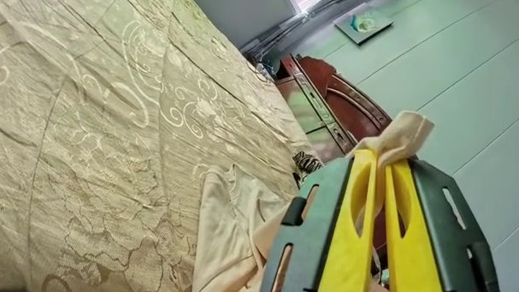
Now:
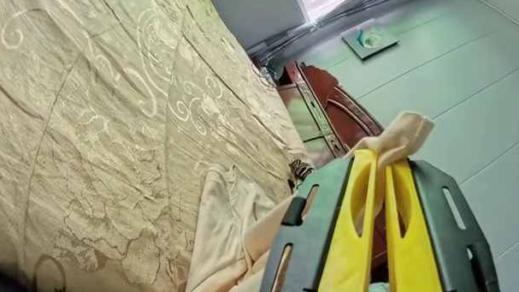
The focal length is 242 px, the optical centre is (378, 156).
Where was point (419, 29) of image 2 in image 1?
[413, 8]
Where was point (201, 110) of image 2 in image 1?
[196, 114]
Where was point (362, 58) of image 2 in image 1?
[357, 43]
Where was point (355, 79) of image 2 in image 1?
[352, 65]
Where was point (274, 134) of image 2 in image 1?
[276, 129]
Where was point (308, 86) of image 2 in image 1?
[306, 78]
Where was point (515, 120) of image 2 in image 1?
[518, 92]
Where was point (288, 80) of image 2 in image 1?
[285, 74]
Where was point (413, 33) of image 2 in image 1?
[407, 13]
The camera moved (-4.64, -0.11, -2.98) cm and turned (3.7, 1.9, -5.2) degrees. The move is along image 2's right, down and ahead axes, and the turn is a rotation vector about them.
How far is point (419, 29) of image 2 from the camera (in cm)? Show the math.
Match in image 1: (413, 8)
Lens distortion: too large to triangulate
Estimated depth ≈ 487.5 cm
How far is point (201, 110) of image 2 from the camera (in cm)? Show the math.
Match in image 1: (196, 114)
Lens distortion: too large to triangulate
Estimated depth ≈ 113.8 cm
